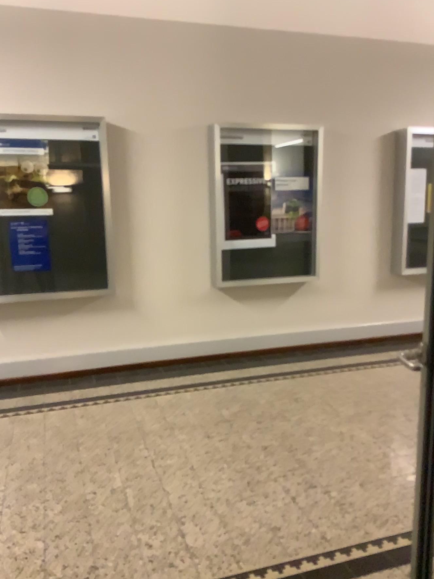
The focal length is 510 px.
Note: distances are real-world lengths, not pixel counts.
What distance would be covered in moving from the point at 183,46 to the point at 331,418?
132 inches

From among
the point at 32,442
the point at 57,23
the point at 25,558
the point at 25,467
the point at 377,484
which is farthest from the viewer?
the point at 57,23

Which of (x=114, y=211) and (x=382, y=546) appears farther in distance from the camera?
(x=114, y=211)

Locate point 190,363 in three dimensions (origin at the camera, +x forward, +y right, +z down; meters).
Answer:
(4.82, -0.25, 0.70)

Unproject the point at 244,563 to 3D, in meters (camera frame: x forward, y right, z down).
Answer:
(2.18, 0.12, 1.16)

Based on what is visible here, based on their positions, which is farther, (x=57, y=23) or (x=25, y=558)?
(x=57, y=23)

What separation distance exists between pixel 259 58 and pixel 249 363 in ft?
9.34

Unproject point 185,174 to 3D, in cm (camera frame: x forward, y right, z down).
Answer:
(469, -29, -106)

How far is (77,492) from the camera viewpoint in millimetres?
2718

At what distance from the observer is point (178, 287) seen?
485 cm

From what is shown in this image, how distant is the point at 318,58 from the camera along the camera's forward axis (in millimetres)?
4917

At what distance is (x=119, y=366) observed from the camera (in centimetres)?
472

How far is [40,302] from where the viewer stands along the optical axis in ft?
14.5

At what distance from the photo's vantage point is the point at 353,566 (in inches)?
85.1

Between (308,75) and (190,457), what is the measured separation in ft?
12.2

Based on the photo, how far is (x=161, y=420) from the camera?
363cm

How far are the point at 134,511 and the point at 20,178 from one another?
2.83m

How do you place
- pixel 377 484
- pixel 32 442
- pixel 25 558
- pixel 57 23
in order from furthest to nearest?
1. pixel 57 23
2. pixel 32 442
3. pixel 377 484
4. pixel 25 558

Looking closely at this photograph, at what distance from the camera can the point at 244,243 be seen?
486 cm

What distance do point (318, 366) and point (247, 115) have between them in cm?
242

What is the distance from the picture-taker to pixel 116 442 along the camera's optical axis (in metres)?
3.28

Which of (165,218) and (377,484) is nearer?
(377,484)

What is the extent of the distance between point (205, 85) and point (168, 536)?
12.2ft
